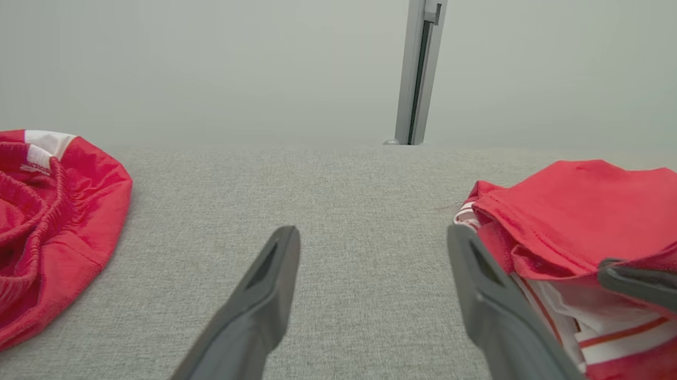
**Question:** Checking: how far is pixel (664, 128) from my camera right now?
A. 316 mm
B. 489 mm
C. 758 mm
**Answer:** C

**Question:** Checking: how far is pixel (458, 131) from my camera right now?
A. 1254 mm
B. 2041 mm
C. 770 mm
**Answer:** C

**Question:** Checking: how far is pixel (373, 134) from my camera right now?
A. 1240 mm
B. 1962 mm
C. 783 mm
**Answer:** C

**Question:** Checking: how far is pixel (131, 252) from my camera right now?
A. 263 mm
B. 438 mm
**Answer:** A

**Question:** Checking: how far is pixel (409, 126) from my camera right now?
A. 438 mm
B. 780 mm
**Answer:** B

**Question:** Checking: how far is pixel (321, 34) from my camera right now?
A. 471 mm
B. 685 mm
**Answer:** B

